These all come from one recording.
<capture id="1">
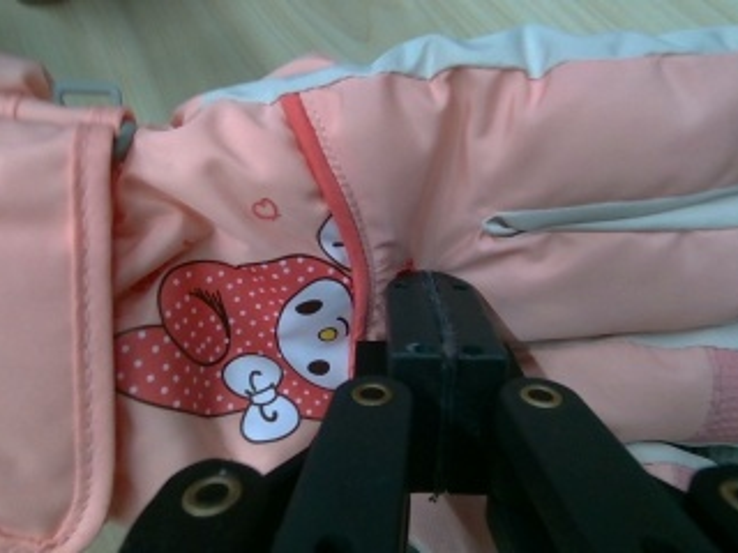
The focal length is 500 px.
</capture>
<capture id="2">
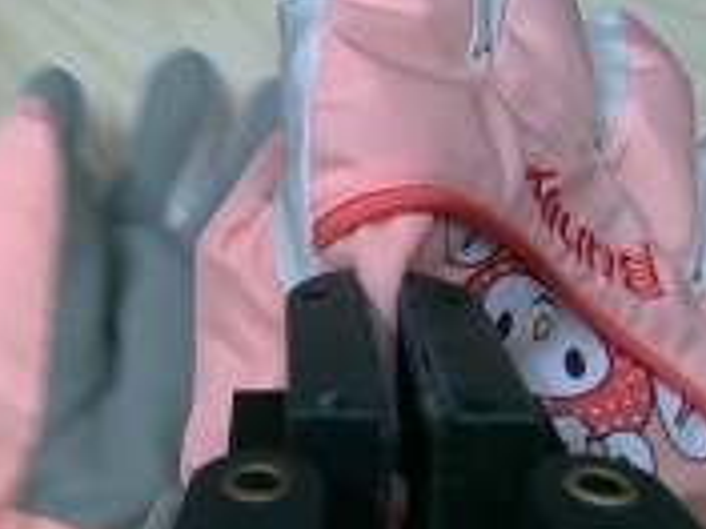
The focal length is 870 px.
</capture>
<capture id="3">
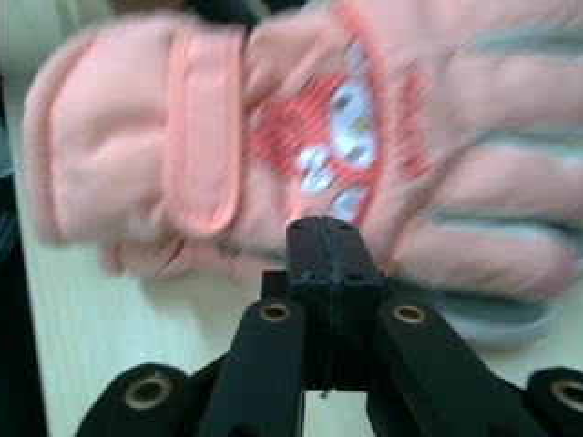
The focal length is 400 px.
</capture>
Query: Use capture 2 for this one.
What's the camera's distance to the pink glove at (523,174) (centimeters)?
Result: 12.8
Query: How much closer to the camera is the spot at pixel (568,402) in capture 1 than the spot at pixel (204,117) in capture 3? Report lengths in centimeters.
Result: 7.5
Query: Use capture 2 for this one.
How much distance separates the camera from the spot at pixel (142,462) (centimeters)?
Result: 18.5
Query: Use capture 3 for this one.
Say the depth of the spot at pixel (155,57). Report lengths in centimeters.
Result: 14.4
